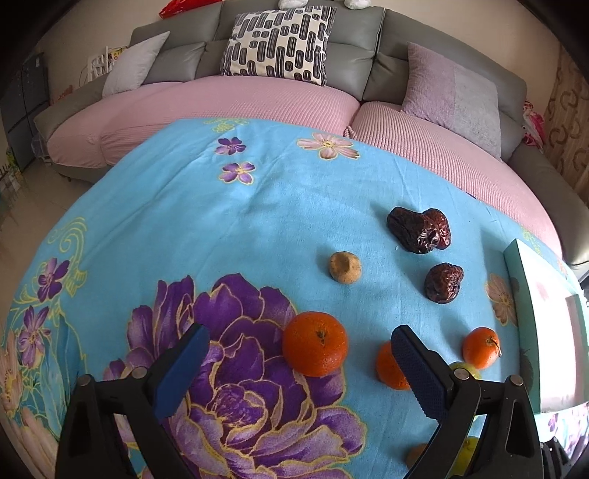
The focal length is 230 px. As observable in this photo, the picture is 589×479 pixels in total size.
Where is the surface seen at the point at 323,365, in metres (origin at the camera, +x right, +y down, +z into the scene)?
(0.013, 0.056, 0.110)

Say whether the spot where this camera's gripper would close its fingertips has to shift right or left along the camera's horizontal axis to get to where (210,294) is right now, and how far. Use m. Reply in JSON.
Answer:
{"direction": "left", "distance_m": 0.061}

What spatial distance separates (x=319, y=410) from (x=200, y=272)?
12.3 centimetres

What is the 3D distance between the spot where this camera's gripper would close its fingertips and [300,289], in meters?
0.033

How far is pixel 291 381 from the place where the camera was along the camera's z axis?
0.122 m

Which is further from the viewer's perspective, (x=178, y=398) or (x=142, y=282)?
(x=142, y=282)

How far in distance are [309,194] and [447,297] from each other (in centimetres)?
16.1

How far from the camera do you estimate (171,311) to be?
0.133m

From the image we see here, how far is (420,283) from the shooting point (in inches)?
7.02

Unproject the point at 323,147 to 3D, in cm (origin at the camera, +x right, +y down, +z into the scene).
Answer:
(3.4, -15.6, 28.4)

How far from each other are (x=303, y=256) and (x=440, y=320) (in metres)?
0.129

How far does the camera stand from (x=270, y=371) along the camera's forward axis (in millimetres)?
124

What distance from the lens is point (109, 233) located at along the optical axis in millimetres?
158

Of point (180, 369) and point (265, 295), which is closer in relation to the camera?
point (180, 369)

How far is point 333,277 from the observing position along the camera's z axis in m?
0.169

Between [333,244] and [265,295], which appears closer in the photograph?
[265,295]

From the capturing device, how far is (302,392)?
0.390 feet

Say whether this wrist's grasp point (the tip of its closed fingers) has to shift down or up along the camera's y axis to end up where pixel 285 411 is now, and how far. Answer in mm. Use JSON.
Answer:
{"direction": "down", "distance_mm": 53}

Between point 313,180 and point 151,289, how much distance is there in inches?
7.49

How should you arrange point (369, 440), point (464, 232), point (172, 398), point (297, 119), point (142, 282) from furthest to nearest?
point (297, 119) → point (464, 232) → point (142, 282) → point (369, 440) → point (172, 398)

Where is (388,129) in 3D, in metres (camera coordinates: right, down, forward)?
(0.195, -0.281, 0.403)

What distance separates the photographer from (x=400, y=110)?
0.560 meters

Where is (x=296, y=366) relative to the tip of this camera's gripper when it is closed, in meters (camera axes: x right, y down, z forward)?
(-0.001, 0.024, -0.015)

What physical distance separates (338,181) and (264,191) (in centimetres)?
8.5

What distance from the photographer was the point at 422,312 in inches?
6.33

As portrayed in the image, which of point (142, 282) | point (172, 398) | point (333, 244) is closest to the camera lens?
point (172, 398)

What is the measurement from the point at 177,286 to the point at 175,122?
0.353 m
